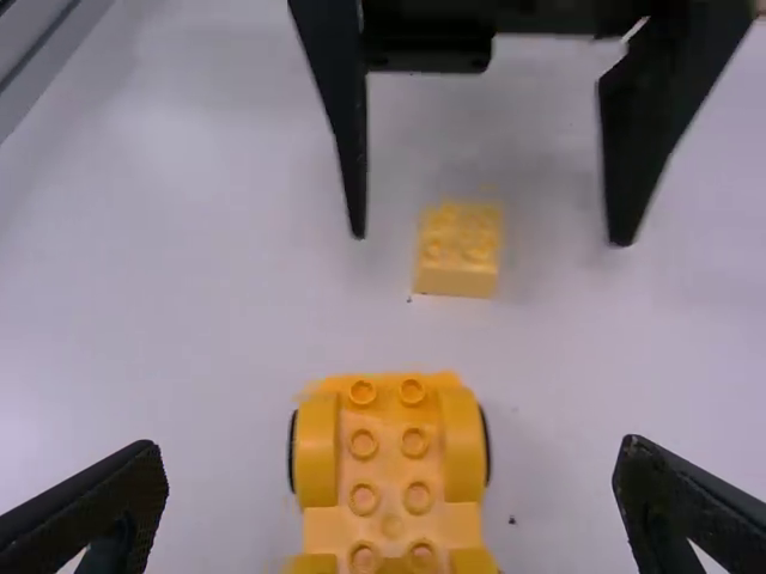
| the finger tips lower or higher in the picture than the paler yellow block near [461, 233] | Lower. |
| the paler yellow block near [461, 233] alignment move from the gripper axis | Right 3.0 centimetres; up 1.0 centimetres. |
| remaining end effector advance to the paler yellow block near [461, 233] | 11.4 centimetres. |
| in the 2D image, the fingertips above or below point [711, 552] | Above. |
